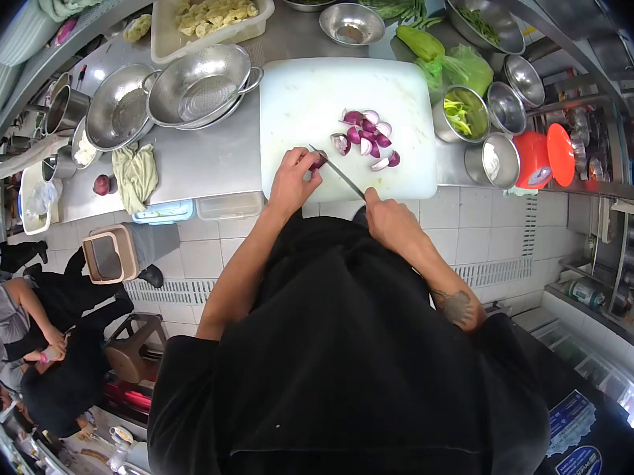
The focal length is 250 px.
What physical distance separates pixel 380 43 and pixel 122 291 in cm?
219.6

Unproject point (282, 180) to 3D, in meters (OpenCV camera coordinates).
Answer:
(-0.061, -0.102, 0.431)

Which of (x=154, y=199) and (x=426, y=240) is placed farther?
(x=154, y=199)

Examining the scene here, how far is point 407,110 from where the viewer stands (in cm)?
47.6

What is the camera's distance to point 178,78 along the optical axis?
0.42 metres

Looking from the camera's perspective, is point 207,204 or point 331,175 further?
point 207,204

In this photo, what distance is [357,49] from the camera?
47.2 centimetres

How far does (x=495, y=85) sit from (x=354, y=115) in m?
0.41

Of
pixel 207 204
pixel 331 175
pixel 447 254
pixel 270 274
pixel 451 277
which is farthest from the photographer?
pixel 447 254

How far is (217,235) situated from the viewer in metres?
1.40

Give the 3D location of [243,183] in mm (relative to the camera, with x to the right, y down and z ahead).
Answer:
(-166, -124, 531)

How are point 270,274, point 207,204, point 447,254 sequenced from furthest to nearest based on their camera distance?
point 447,254 > point 207,204 > point 270,274

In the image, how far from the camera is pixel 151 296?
1496 mm

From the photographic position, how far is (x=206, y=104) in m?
0.45

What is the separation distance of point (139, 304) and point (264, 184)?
1744 millimetres

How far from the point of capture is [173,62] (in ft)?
1.25

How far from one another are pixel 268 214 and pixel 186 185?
0.26 metres

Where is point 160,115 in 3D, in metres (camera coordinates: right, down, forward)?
(-0.351, -0.276, 0.418)

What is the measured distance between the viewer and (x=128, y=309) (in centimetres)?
151.5

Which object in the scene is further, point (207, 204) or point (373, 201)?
point (207, 204)

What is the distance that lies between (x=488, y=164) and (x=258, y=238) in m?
0.61

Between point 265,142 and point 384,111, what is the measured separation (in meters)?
0.27

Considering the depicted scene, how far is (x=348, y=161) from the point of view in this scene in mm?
494
